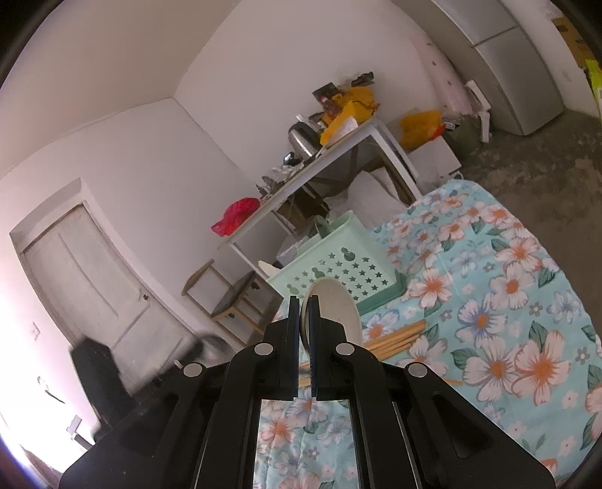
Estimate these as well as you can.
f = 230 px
the spot at [192, 218] distance to camera (metres): 1.86
the spot at [175, 305] depth (from camera) (metres): 1.52
the spot at [318, 129] depth (from camera) (metres): 1.05
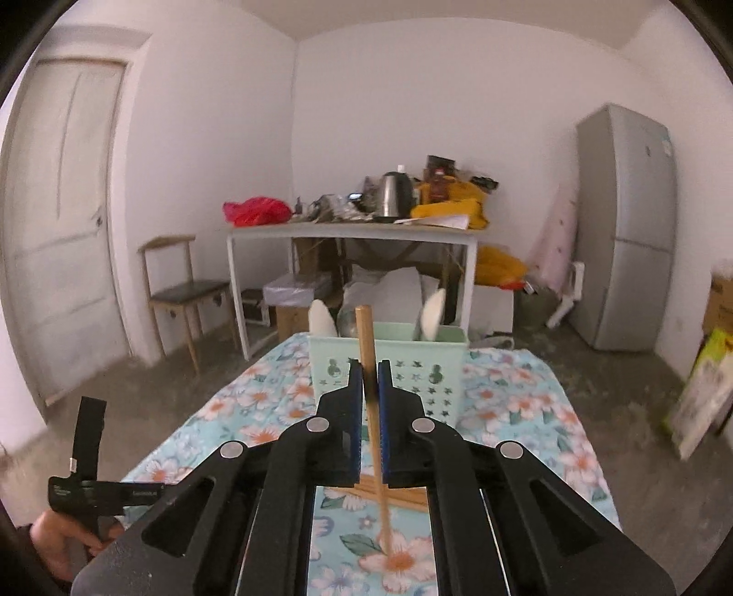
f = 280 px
the spot at [233, 371] distance to camera (metres): 1.28
the spot at [348, 243] depth (from camera) (metres): 2.17
the spot at [356, 252] depth (from camera) (metres): 2.07
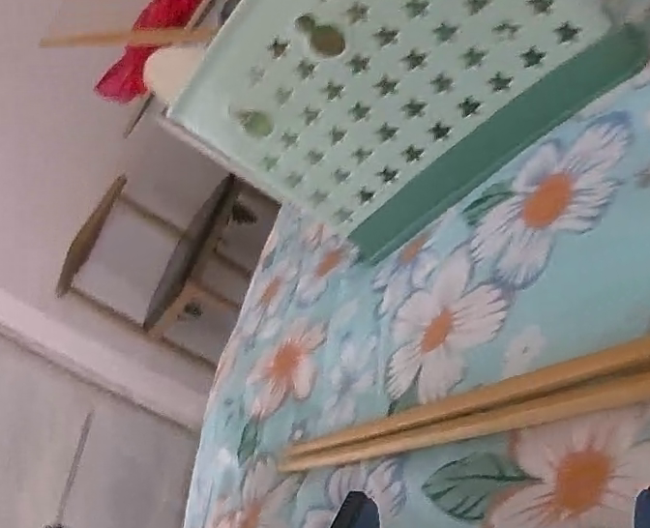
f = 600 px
the spot at [138, 51] distance to camera (metres): 1.19
the spot at [428, 502] depth (from camera) (metres): 0.17
the spot at [523, 360] depth (from camera) (metres): 0.17
